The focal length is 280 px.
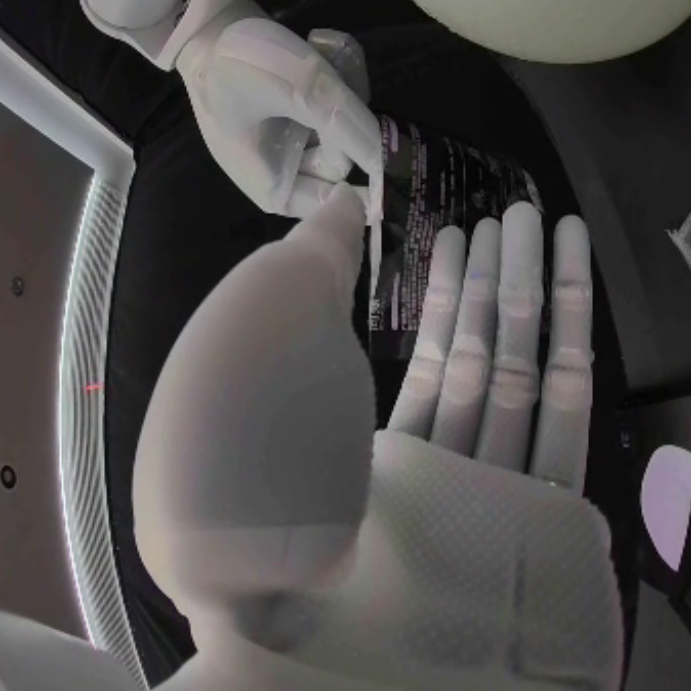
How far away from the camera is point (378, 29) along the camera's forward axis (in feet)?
2.03

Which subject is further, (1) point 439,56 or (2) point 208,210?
(2) point 208,210

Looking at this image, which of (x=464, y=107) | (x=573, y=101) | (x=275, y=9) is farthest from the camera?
(x=275, y=9)

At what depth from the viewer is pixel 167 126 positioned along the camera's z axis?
1008 millimetres

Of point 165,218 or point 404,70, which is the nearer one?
point 404,70

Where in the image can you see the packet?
[445, 204]

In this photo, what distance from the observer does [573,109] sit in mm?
151

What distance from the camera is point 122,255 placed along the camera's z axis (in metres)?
1.05

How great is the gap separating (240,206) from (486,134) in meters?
0.68

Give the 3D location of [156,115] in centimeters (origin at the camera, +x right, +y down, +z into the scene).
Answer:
(-94.6, -85.4, 99.3)

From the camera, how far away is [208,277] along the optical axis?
77.6cm

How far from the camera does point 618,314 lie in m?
0.16

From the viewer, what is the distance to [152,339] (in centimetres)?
87.5

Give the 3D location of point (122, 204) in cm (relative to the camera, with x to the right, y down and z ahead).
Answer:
(-112.9, -52.0, 106.4)

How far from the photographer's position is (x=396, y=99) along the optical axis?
0.58 meters

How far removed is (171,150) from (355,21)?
87.8cm

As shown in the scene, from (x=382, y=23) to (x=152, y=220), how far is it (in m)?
1.05

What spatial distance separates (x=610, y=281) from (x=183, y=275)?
1.02m
